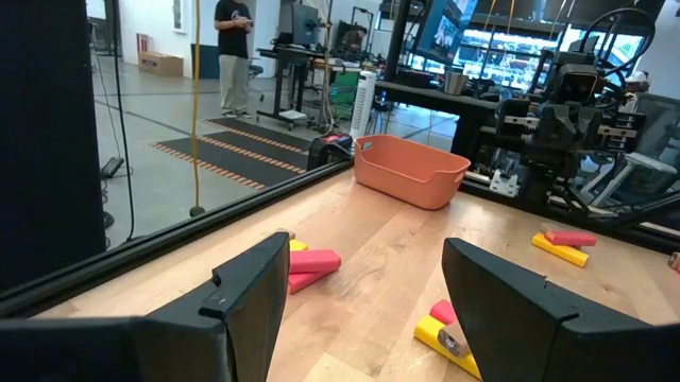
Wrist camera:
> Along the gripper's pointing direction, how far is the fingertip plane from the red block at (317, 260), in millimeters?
approx. 216 mm
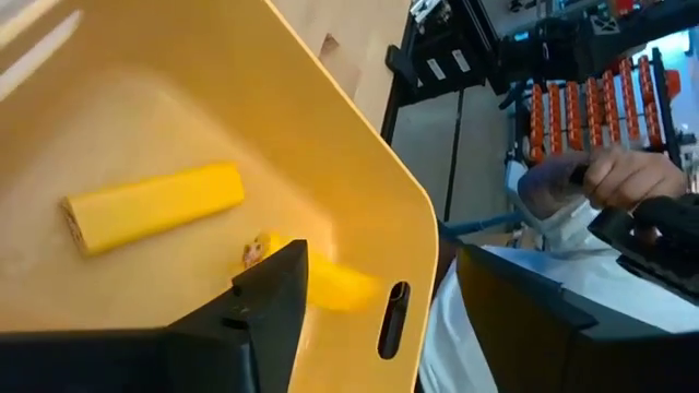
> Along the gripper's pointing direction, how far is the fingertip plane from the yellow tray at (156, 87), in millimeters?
approx. 87 mm
